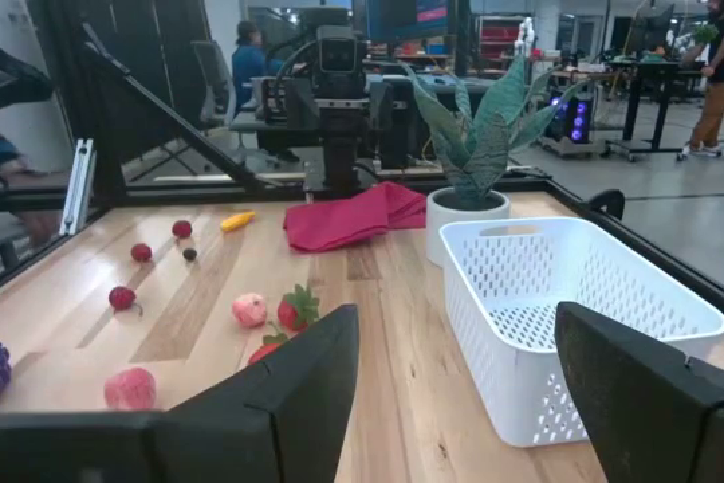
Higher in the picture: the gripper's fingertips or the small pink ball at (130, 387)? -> the gripper's fingertips
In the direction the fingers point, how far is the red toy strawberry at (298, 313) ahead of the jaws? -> 9.7 inches
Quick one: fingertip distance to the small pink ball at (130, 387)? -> 11.4 inches
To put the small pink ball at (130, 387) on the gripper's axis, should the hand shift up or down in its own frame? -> down
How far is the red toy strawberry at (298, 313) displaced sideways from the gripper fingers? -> left 4.6 inches
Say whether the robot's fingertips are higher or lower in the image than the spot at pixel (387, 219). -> lower
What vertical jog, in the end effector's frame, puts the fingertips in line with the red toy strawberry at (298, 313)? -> down 5.5 inches
